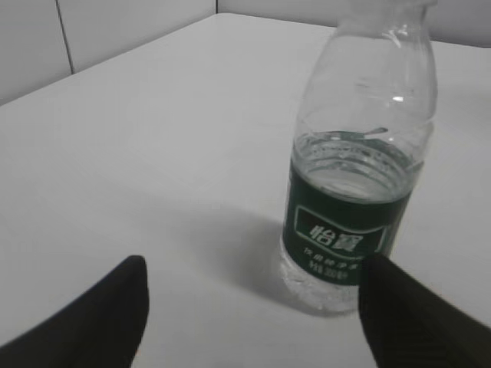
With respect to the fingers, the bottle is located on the right.
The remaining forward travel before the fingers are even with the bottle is 6 cm.
